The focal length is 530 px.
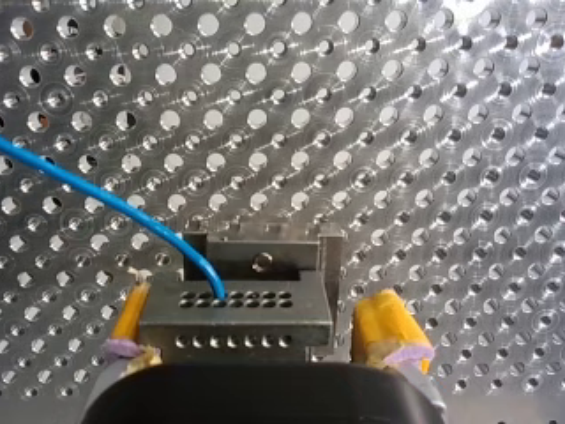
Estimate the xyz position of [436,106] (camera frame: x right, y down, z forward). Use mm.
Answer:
(70, -47, 246)

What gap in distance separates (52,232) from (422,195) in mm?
182

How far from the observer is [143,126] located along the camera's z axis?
0.24 m

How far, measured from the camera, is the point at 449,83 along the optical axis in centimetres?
24.3

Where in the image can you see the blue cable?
[59,172]

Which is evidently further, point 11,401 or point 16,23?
point 11,401

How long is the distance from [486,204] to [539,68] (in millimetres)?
65

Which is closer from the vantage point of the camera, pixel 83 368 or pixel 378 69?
pixel 378 69

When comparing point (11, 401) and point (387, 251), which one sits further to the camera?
point (11, 401)

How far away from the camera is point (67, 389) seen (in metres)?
0.29

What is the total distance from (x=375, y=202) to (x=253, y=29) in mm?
98

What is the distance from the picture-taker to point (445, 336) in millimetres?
290

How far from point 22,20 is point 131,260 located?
0.12m

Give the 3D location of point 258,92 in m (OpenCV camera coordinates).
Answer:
(-0.011, -0.054, 0.240)

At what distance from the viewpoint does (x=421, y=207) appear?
263 mm

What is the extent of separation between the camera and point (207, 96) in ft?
0.79

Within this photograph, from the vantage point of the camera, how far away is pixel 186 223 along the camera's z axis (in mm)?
260

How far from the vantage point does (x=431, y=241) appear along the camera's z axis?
10.58 inches
